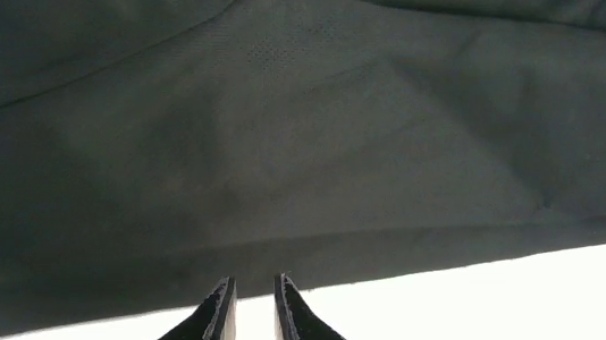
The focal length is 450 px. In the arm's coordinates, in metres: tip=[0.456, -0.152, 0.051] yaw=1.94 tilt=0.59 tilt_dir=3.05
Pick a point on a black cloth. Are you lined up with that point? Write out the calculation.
Black cloth: at (123, 133)
Going straight down, the gripper lands at: (228, 249)
Offset right in the image ≈ -0.037 m
Offset up in the image ≈ 0.049 m
Image right, in the arm's axes = (cos(yaw), sin(yaw)) = (cos(1.94), sin(1.94)) = (-0.361, 0.933)
Image up, in the arm's axes = (-sin(yaw), cos(yaw)) = (-0.933, -0.361)
Move = offset right * image right + offset up * image up = -0.037 * (-0.361, 0.933) + 0.049 * (-0.933, -0.361) = (-0.032, -0.052) m
Goal = tip + move = (0.456, -0.152) + (-0.032, -0.052) = (0.424, -0.204) m
Distance to move = sqrt((-0.032)^2 + (-0.052)^2) = 0.061 m
Lined up (within 0.02 m)? 0.061 >= 0.02, so no
